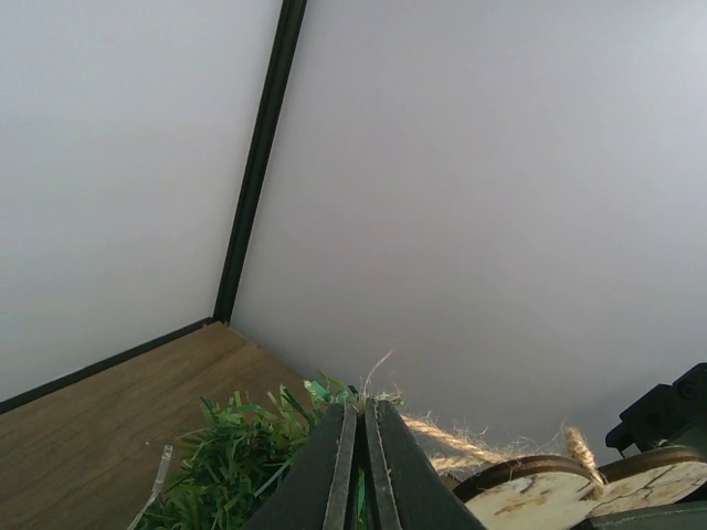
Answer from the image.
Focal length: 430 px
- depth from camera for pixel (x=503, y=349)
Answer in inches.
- ~28.0 inches
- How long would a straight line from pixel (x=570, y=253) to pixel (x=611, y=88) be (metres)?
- ~0.227 metres
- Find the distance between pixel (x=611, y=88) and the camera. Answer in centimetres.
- ~56.9 centimetres
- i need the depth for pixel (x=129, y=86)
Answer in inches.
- ~22.8 inches
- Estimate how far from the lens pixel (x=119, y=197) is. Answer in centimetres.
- ~64.2 centimetres
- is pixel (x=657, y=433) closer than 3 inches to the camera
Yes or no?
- no
